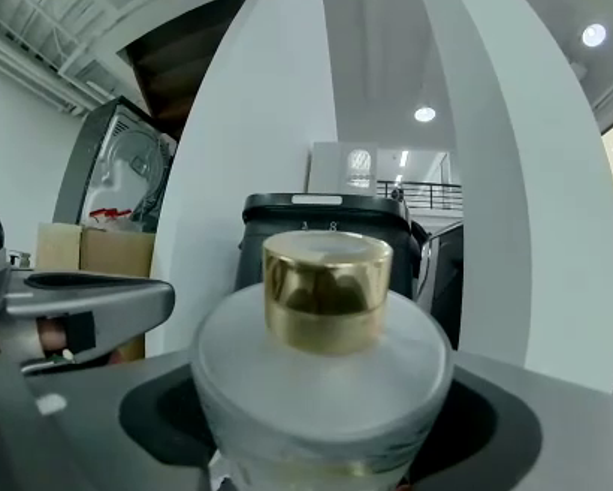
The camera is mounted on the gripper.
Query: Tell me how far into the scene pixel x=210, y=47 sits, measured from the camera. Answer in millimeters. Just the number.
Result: 1334
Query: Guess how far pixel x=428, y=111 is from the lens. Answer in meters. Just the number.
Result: 4.368
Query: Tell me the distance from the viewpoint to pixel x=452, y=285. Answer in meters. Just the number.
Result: 0.707
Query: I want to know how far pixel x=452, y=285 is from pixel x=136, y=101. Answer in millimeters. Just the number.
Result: 3127
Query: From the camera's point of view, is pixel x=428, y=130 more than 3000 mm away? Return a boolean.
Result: true
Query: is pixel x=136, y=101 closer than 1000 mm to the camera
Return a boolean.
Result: false
